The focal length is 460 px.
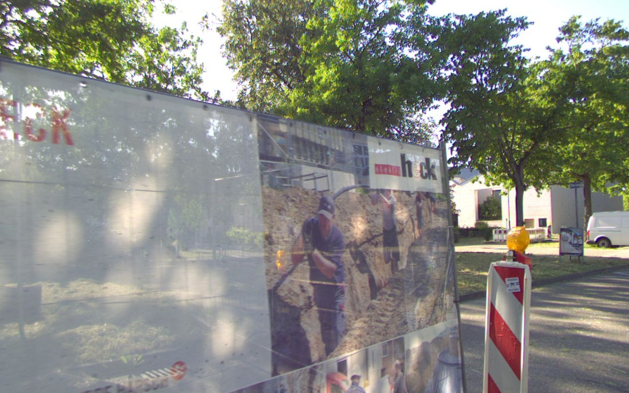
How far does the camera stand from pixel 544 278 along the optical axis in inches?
479

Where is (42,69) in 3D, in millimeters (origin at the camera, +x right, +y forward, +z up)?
(-769, 1255, 346)

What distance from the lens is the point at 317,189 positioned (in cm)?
208

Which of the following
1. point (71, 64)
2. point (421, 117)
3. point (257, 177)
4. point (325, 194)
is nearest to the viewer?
point (71, 64)

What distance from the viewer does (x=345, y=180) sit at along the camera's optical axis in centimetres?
235

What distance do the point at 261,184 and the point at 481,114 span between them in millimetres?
16244

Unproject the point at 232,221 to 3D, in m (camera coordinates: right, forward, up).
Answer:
(-0.32, 1.74, -0.09)

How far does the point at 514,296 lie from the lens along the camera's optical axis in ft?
31.4

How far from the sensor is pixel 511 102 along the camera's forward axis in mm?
20248

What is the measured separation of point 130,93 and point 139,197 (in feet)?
1.28

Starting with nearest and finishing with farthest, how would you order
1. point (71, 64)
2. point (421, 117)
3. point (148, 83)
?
point (71, 64), point (148, 83), point (421, 117)

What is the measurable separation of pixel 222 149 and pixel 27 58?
0.66 meters

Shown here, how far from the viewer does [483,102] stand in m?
17.4

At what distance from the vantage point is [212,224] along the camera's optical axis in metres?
1.79

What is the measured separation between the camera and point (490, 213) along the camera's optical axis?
66572mm

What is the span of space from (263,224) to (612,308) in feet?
26.9

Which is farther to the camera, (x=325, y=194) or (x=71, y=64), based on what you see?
(x=325, y=194)

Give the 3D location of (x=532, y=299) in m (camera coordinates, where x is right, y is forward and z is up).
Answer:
(4.17, 9.23, -1.92)

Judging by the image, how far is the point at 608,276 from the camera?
13.0 metres

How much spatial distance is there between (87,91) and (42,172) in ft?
0.98

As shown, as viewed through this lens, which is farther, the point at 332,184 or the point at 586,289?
the point at 586,289

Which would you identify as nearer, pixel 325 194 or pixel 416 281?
pixel 325 194

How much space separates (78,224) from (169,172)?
337mm
